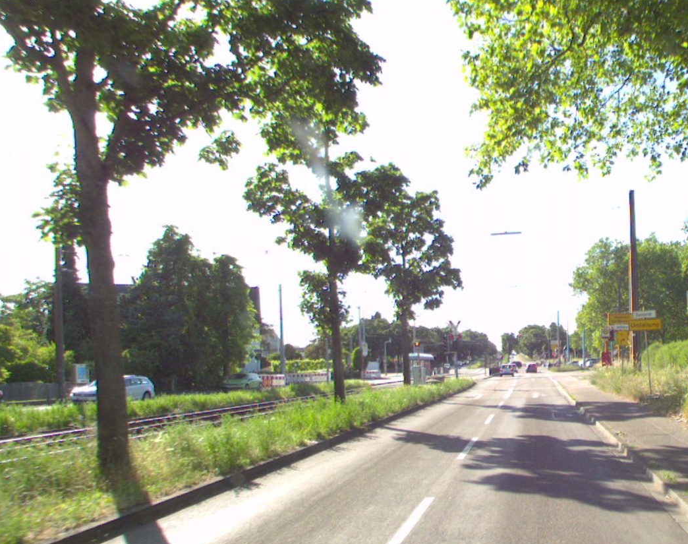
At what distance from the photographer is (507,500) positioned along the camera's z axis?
6702 mm

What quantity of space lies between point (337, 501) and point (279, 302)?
63938 millimetres

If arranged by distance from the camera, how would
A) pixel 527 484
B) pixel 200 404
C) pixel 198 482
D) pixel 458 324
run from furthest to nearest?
pixel 458 324
pixel 200 404
pixel 198 482
pixel 527 484

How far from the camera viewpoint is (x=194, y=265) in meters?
55.4

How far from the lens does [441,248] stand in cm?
2861

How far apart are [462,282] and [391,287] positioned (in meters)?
3.86

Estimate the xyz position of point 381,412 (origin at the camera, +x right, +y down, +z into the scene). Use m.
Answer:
(1.05, 3.75, 17.53)

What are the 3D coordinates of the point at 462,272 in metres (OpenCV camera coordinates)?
(5.14, -0.07, 27.42)

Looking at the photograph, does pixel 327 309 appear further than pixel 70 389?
No

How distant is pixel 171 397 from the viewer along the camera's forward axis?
45733mm

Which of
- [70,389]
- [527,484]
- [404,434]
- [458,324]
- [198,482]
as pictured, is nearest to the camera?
[527,484]

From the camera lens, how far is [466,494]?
23.8ft

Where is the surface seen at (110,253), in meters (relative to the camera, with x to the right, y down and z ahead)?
(-2.84, -0.17, 9.60)

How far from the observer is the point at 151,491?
25.7 ft

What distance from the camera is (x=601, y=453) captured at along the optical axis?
9.65 meters

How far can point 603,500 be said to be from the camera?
251 inches

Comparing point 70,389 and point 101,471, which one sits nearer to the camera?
point 101,471

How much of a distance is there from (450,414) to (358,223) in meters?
6.27

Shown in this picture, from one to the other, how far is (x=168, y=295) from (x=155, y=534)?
162ft

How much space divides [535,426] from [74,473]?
380 inches

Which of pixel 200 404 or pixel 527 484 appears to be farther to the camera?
pixel 200 404

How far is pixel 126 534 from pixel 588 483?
505 cm

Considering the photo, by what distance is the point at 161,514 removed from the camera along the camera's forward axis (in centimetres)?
733
